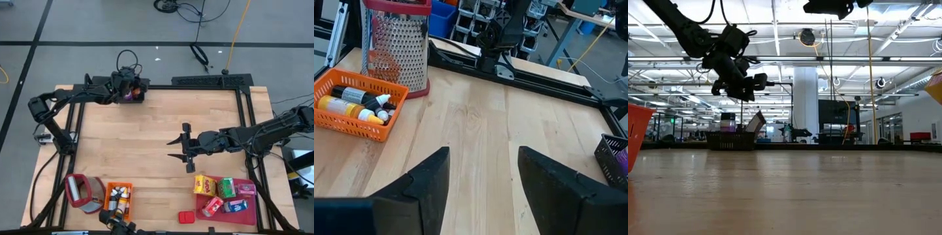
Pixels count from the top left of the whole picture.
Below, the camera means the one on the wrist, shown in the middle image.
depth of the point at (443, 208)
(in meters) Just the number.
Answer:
0.088
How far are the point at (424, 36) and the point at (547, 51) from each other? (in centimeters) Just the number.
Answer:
299.6
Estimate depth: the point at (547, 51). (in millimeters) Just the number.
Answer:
3045
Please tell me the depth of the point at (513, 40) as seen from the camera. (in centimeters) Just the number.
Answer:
51.5
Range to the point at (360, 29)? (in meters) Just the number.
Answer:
0.526
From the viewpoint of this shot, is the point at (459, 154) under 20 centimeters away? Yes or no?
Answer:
no
